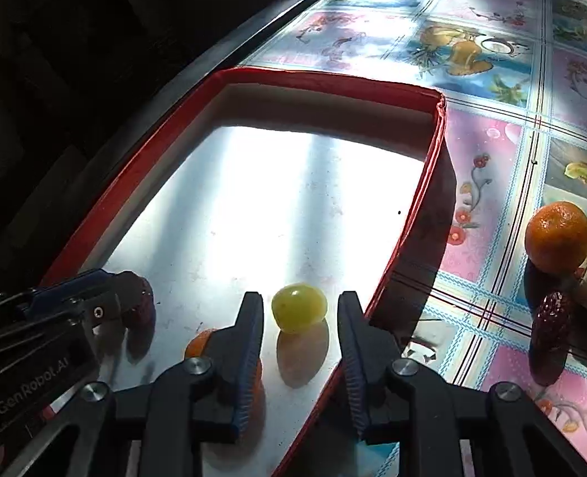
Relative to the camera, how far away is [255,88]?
0.900 feet

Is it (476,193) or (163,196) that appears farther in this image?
(163,196)

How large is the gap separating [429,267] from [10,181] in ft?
6.246

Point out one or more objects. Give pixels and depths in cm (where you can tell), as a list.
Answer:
- dark red date (140,303): 17.4 cm
- red-rimmed tray (413,203): 15.4 cm
- counter (486,149): 19.4 cm
- green grape (298,308): 15.4 cm
- tangerine (197,345)

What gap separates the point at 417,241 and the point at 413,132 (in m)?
0.082

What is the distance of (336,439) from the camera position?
0.136 m

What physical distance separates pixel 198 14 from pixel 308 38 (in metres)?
1.641

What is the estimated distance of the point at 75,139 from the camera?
1.431 metres

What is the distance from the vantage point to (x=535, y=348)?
129 millimetres

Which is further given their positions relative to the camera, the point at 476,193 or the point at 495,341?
the point at 476,193

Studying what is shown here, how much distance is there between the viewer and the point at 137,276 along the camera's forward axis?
0.171 meters

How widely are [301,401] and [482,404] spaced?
0.099m

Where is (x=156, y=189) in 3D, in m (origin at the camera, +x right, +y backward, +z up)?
(-0.110, -0.258, 0.038)

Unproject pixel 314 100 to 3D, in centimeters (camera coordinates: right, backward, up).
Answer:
(1.6, -25.0, 10.7)

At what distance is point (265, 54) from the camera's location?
33.6 cm

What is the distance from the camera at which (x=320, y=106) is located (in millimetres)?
249

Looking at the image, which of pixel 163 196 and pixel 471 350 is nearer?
pixel 471 350

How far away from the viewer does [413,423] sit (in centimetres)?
5.9
